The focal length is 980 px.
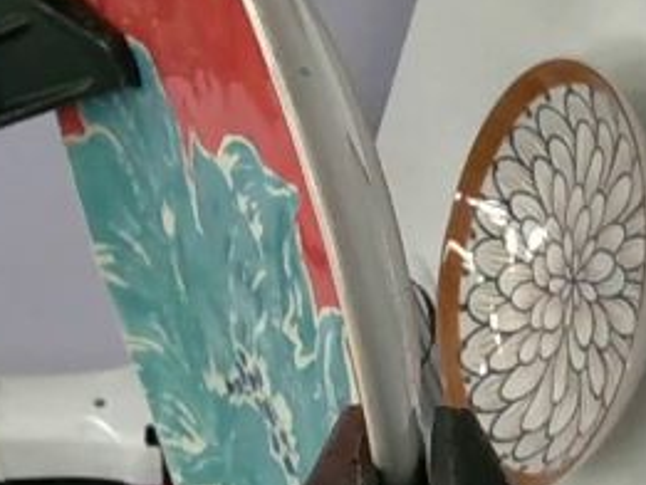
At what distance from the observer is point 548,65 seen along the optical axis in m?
0.451

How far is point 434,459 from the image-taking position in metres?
0.114

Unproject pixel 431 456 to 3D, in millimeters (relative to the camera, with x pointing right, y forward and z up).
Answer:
(13, 115, -26)

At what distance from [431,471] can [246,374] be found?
13.5 cm

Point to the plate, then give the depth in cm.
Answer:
(167, 142), 24.9 cm

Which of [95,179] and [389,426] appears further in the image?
[95,179]

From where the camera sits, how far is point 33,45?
26.9cm

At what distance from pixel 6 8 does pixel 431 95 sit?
463 mm

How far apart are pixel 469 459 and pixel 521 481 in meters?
0.332

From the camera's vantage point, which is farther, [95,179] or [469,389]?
[469,389]

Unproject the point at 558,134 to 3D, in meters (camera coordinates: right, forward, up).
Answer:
(0.117, 0.476, 0.053)

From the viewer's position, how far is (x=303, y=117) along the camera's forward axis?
117 mm

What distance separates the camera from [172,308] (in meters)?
0.279

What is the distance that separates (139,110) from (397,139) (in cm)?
51.4

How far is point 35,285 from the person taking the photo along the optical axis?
87.9 centimetres

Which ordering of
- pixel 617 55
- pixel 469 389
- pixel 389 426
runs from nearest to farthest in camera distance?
pixel 389 426 → pixel 617 55 → pixel 469 389

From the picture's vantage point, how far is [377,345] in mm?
116

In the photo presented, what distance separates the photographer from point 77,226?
855mm
